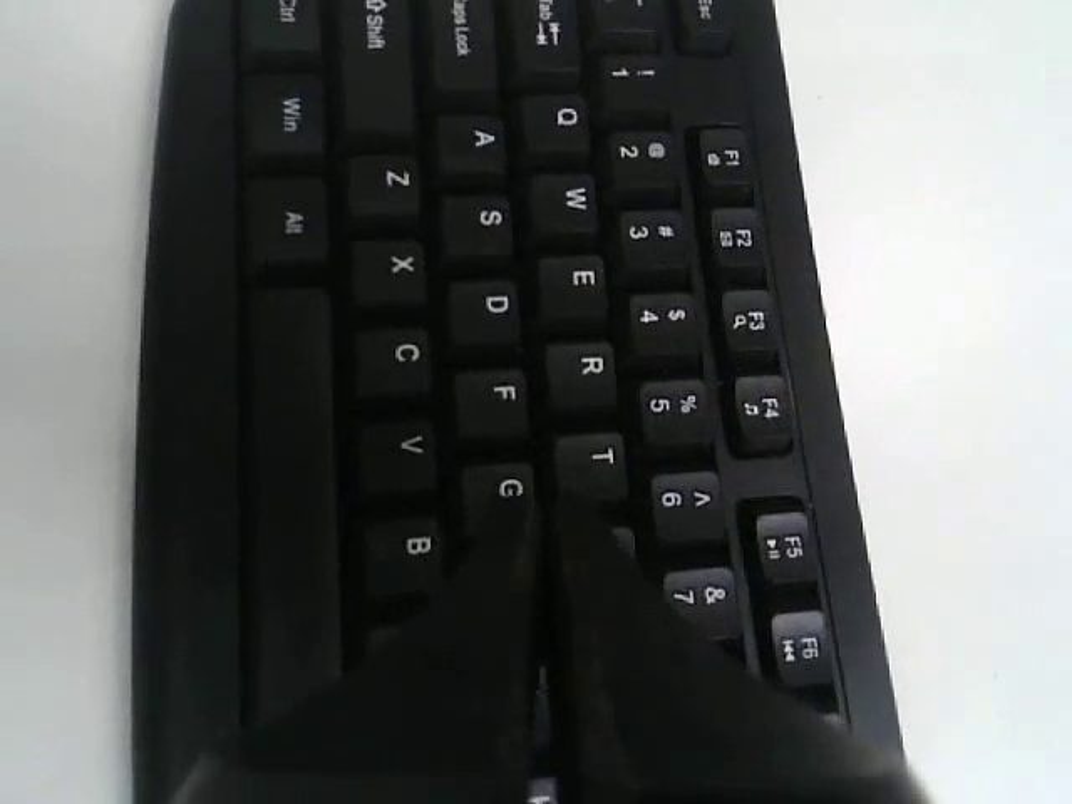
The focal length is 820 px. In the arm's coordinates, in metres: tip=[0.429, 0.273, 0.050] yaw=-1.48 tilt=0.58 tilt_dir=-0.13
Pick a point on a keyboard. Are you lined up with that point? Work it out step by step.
Keyboard: pixel (481, 247)
Going straight down, the gripper lands at: (509, 584)
Error right in the image: about -0.007 m
Error up in the image: about 0.068 m
Image right, in the arm's axes = (cos(yaw), sin(yaw)) = (cos(-1.48), sin(-1.48)) = (0.091, -0.996)
Image up, in the arm's axes = (-sin(yaw), cos(yaw)) = (0.996, 0.091)
Move = error right * image right + error up * image up = -0.007 * (0.091, -0.996) + 0.068 * (0.996, 0.091) = (0.067, 0.013) m
New position = tip + move = (0.429, 0.273) + (0.067, 0.013) = (0.496, 0.286) m
Distance to move = sqrt(0.067^2 + 0.013^2) = 0.068 m
Lined up (within 0.02 m)? 0.068 >= 0.02, so no
